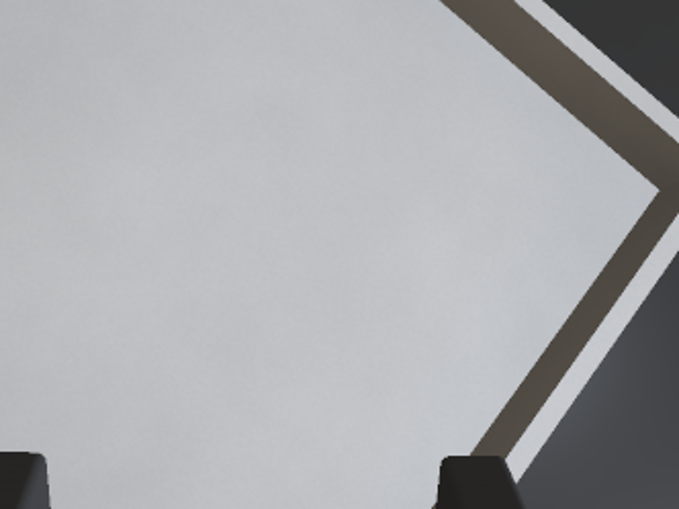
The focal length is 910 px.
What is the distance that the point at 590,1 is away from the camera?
0.234m

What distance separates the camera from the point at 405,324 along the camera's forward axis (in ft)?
0.666

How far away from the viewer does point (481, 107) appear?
0.218m

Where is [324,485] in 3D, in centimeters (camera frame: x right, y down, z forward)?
(-0.3, 4.9, 19.2)

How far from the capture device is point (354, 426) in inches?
7.71

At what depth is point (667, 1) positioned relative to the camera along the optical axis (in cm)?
24.0

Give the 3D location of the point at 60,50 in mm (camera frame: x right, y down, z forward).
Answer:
(-60, -44, 194)

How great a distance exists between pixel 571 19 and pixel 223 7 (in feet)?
0.284

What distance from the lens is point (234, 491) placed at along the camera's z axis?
7.35 inches

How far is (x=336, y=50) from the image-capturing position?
211mm

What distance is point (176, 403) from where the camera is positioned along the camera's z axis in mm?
187
